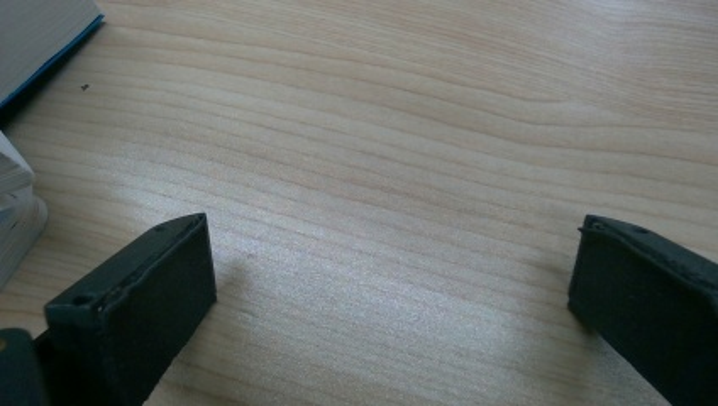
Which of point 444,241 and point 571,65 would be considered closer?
point 444,241

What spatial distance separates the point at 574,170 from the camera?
0.113 m

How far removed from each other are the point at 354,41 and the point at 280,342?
0.108 m

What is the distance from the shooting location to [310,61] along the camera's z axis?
0.437 ft

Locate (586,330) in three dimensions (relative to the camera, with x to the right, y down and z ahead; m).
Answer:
(0.058, 0.032, 0.092)

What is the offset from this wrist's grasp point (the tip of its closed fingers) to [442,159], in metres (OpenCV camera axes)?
(0.017, -0.020, 0.002)

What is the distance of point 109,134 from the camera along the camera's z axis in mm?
120

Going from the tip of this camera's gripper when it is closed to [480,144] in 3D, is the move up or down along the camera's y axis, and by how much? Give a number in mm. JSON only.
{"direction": "up", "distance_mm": 25}

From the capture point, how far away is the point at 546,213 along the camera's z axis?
0.106 metres

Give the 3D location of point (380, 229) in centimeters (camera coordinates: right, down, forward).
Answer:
(0.6, 0.8, 10.5)

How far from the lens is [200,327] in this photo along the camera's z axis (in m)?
0.093

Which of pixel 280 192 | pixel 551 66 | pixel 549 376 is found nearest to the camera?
pixel 549 376

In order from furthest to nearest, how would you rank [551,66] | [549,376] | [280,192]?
[551,66] → [280,192] → [549,376]

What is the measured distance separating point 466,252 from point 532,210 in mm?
24

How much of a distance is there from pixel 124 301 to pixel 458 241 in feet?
0.260

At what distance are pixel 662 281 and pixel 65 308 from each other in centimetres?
9.3

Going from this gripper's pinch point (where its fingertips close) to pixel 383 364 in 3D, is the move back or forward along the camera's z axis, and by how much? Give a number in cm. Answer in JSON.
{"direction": "back", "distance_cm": 2.3}

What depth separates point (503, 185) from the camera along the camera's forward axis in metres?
0.110

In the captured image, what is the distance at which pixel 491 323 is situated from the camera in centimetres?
9.3

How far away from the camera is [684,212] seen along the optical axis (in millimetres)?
106

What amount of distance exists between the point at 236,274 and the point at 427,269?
0.052 meters

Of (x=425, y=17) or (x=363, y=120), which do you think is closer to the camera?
(x=363, y=120)

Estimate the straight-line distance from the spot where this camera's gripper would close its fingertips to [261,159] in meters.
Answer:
0.044

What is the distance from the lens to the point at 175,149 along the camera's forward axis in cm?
11.7

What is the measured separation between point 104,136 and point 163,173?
1.06 inches

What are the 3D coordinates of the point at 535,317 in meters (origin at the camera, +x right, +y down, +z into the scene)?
(0.045, 0.029, 0.094)
